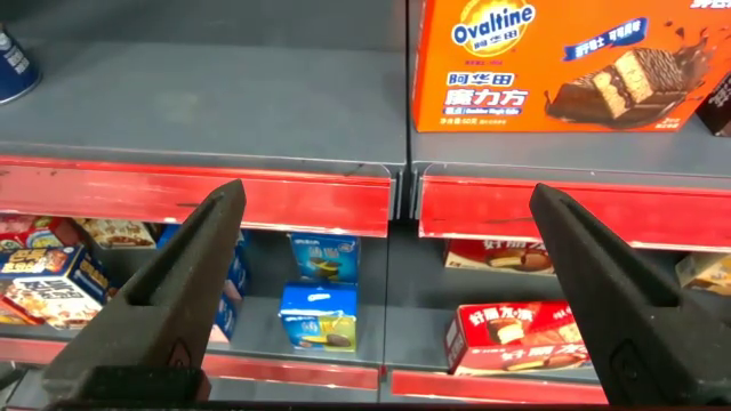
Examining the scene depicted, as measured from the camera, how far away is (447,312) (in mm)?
601

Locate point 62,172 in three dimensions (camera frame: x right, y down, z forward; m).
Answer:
(-0.196, -0.021, 0.241)

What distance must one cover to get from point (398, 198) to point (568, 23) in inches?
5.20

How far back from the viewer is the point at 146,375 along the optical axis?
61 millimetres

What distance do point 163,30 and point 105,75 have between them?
0.079 m

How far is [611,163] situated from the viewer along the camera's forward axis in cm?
22.6

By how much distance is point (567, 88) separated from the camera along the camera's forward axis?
0.722ft

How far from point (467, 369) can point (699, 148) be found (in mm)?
393

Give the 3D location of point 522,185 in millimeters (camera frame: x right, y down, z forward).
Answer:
(94, -12, 221)

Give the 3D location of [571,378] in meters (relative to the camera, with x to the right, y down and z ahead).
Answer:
(0.298, 0.249, 0.531)

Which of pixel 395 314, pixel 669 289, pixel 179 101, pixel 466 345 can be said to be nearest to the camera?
pixel 669 289

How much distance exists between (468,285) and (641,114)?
0.441m

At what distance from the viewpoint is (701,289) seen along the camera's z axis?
610 millimetres

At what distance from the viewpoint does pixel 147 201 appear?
248 mm

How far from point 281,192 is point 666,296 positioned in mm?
199

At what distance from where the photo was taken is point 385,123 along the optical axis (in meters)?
0.257

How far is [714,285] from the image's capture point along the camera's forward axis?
1.972ft

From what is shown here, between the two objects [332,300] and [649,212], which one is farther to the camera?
[332,300]

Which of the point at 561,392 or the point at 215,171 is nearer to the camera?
the point at 215,171

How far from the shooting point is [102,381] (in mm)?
60

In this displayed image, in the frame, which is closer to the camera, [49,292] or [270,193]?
[270,193]

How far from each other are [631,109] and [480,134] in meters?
0.092

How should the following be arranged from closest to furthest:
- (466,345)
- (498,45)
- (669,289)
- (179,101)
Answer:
(669,289) → (498,45) → (179,101) → (466,345)
